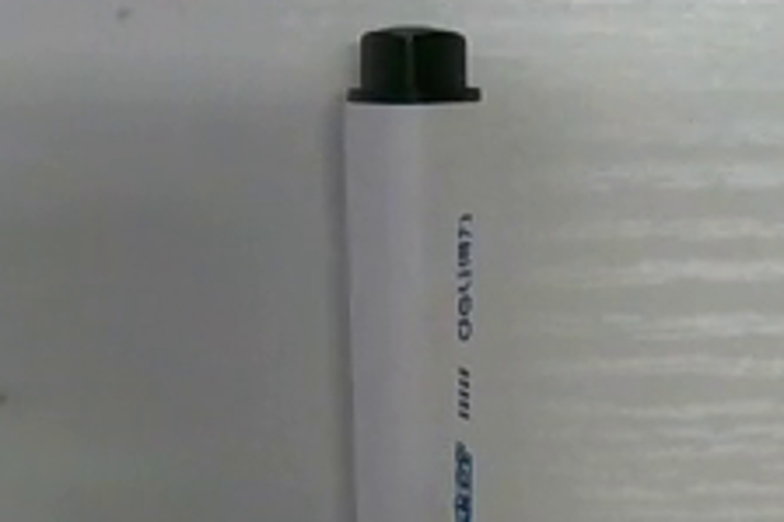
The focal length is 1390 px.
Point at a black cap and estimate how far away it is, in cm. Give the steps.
Location: (407, 64)
Endpoints: (362, 66), (467, 66)
Span in the image = 467 - 362 = 105 px
True span ≈ 1.0 cm
Depth = focal length · true span / span in the image = 1390 · 1.0 / 105 = 13.2 cm
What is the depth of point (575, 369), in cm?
14.8
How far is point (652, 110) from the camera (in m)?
0.14
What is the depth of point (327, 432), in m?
0.15
